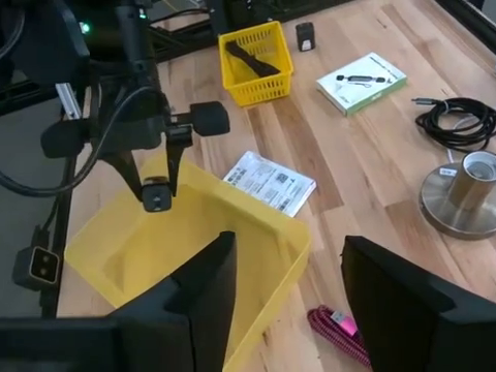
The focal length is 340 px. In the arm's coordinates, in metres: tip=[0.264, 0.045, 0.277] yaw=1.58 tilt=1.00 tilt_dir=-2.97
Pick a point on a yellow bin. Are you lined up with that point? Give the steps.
Yellow bin: pixel (132, 244)
Where the gripper would land, going straight down: (343, 367)
Offset right in the picture: about -0.271 m
Offset up in the picture: about 0.162 m
Picture right, in the arm's axes = (cos(yaw), sin(yaw)) = (cos(1.58), sin(1.58)) = (-0.009, 1.000)
Picture up, in the arm's axes = (-sin(yaw), cos(yaw)) = (-1.000, -0.009)
Move = offset right * picture right + offset up * picture up = -0.271 * (-0.009, 1.000) + 0.162 * (-1.000, -0.009) = (-0.160, -0.272) m
New position = tip + move = (0.264, 0.045) + (-0.160, -0.272) = (0.104, -0.227) m
Length of the move = sqrt((-0.160)^2 + (-0.272)^2) = 0.316 m
Lined up (within 0.02 m)? 0.316 >= 0.02, so no
